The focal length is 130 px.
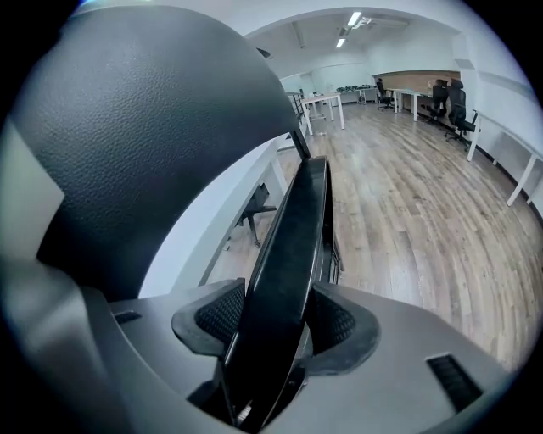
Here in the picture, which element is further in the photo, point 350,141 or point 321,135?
point 321,135

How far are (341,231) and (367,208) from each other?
0.267 metres

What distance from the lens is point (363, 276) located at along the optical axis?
23.87 inches

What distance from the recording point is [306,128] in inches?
83.16

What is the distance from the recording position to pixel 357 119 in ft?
5.381

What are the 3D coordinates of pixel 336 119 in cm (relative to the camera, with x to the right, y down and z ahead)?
(117.8, -187.3, 195.6)

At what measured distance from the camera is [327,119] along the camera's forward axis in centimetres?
214.1

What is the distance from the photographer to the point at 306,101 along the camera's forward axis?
1977mm

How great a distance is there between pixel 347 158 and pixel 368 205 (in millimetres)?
666

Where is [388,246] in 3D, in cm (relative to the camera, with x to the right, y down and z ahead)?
(69.1, 18.1, 61.8)

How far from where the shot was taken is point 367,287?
560mm

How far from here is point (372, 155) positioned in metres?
1.058

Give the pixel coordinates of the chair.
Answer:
(153, 127)

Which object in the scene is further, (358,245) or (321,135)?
(321,135)

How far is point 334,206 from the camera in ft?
3.176

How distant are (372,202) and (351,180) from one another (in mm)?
297

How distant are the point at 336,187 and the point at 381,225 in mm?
505

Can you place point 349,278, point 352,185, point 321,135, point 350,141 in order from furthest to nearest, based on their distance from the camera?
point 321,135, point 350,141, point 352,185, point 349,278
